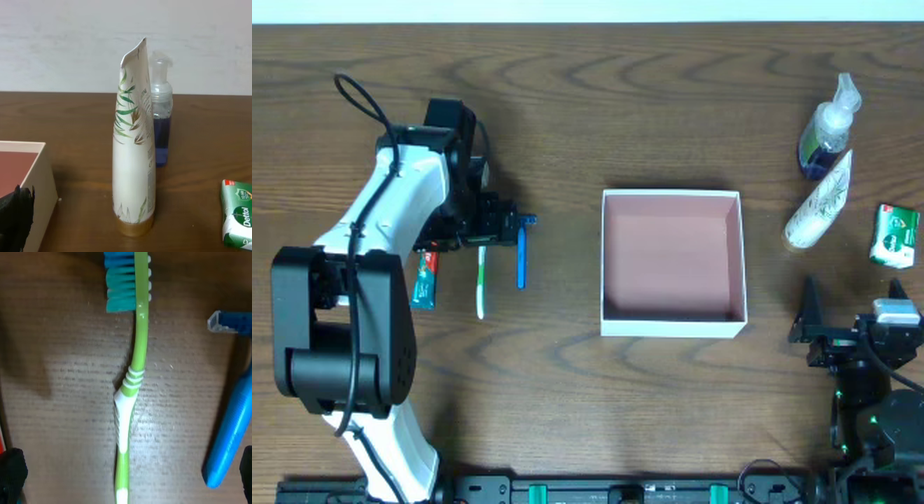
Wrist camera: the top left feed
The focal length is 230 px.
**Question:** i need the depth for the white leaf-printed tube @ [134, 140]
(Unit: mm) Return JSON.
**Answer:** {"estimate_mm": 199}

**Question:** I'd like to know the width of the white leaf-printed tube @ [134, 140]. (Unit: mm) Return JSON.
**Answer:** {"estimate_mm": 38}

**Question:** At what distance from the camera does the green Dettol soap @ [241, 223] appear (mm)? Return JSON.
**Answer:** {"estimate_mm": 252}

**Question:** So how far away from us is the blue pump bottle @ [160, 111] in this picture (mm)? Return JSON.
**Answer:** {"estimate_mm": 320}

